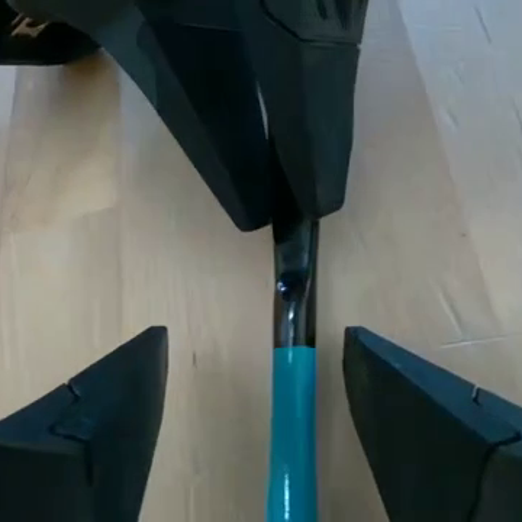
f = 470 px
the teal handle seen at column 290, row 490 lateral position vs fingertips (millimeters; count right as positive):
+6
